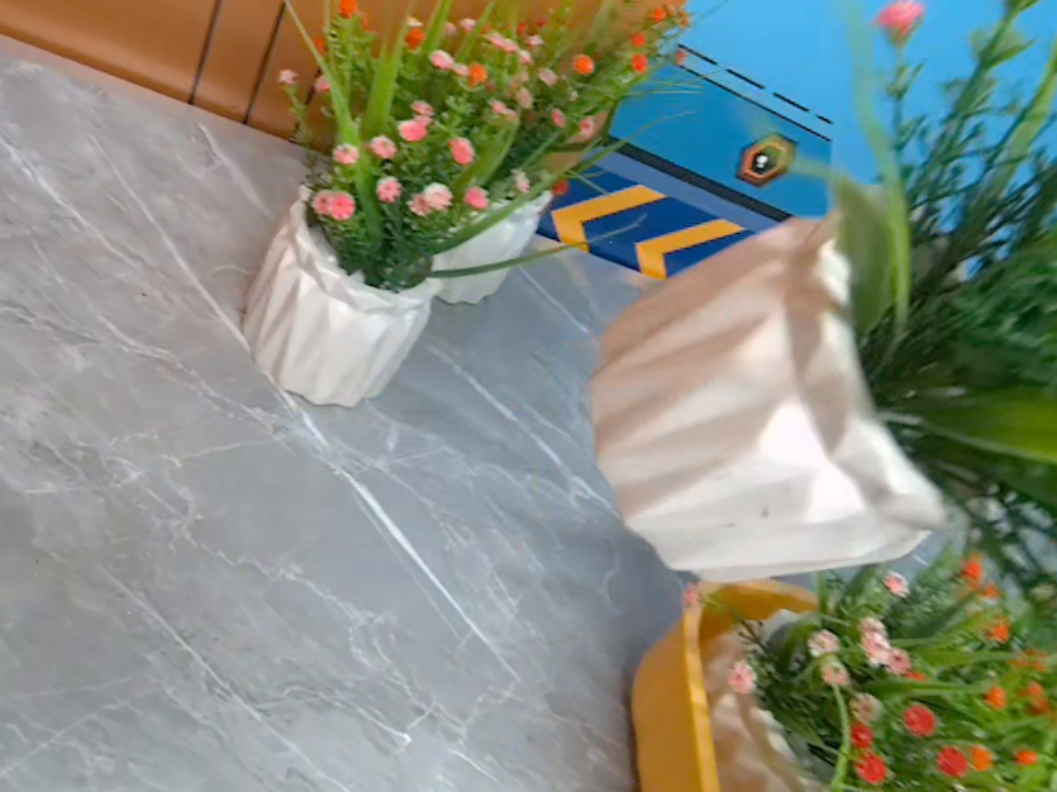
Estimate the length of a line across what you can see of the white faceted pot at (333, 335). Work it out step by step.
Real size ~ 8.3 cm
Edges: (260, 270), (400, 364)
Size in pixels = sqrt((400 - 260)**2 + (364 - 270)**2) = 169 px
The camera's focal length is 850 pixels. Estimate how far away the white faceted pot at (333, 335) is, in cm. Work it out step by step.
Distance from the camera = focal length * real size / size in pixels = 850 * 8.3 / 169 = 41.7 cm
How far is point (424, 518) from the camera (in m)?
0.45
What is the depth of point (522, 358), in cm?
56.5
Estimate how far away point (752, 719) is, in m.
0.37
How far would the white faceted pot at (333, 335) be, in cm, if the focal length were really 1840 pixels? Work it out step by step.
Distance from the camera = focal length * real size / size in pixels = 1840 * 8.3 / 169 = 90.4 cm
